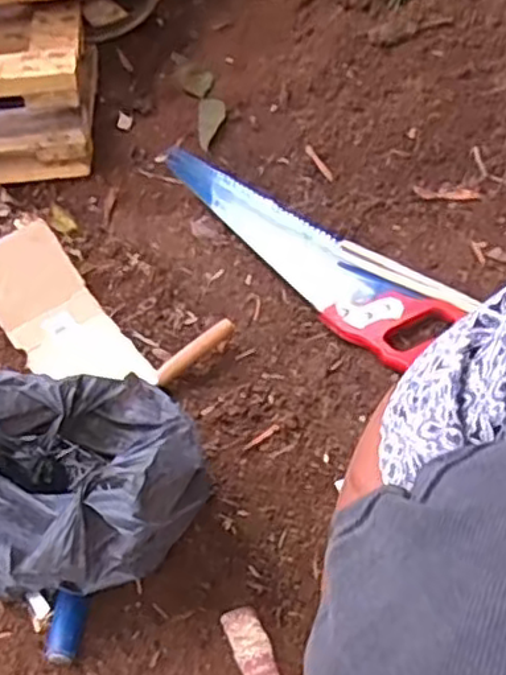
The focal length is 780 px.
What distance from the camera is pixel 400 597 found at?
0.564ft

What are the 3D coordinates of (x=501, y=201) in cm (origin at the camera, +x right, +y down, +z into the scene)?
(26.0, -14.1, 86.6)

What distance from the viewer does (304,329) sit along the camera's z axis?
31.90 inches

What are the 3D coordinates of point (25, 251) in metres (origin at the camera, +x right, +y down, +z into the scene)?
(-0.250, -0.094, 0.846)

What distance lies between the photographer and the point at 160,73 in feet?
3.691

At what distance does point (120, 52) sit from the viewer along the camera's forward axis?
114.3cm

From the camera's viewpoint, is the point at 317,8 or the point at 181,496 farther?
the point at 317,8

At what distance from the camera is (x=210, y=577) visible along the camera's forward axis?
0.641 m

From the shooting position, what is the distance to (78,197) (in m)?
0.968

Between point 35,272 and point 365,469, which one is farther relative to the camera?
point 35,272

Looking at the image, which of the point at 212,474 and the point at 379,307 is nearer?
the point at 212,474

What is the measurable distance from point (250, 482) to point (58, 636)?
0.216m

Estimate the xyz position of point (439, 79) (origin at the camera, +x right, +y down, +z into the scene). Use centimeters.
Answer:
(21.2, -29.4, 95.1)

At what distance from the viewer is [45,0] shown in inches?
40.87

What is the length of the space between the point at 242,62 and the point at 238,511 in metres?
0.657

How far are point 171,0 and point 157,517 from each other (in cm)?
93.6

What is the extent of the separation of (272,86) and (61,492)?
24.32 inches

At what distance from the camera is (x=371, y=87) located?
97.2 centimetres

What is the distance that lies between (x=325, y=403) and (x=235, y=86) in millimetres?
508

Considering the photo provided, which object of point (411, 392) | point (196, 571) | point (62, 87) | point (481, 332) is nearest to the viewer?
point (481, 332)

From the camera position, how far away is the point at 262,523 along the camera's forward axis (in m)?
0.676

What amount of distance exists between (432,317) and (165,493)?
373 mm

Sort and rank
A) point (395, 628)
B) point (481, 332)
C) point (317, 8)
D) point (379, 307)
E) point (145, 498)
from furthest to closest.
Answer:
1. point (317, 8)
2. point (379, 307)
3. point (145, 498)
4. point (481, 332)
5. point (395, 628)
